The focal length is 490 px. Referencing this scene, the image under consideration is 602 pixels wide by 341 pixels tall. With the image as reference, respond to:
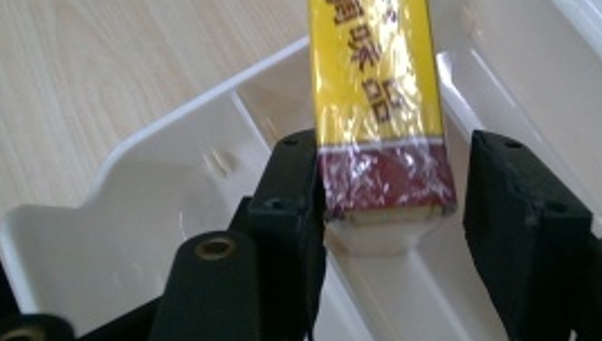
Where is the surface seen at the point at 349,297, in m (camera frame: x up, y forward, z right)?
(-0.050, 0.197, 0.020)

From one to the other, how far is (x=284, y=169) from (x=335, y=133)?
11mm

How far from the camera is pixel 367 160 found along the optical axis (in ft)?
0.276

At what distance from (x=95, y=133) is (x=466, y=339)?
0.597ft

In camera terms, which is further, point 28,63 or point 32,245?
point 28,63

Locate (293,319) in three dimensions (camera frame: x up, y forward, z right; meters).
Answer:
(-0.023, 0.078, -0.001)

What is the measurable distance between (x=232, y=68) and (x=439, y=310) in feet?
0.454

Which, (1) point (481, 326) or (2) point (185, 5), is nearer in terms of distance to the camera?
(1) point (481, 326)

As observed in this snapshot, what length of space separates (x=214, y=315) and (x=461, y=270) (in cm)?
15.5

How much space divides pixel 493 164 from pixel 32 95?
22.6 centimetres

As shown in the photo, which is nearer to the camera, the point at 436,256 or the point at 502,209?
the point at 502,209

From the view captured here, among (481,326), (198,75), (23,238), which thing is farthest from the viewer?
(198,75)

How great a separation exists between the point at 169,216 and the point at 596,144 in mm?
181

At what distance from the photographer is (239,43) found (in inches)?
9.04

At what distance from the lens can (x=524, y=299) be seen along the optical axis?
73 mm

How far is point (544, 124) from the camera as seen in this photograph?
19.9cm

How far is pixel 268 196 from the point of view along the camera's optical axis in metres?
0.078

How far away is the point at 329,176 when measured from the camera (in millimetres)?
85

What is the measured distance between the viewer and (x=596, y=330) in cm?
6.4

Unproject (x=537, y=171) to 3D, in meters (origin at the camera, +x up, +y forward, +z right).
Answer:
(0.000, 0.079, 0.040)

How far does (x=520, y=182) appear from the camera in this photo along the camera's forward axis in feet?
0.249

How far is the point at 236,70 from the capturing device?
22.7 cm

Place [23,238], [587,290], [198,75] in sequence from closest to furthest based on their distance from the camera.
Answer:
[587,290]
[23,238]
[198,75]
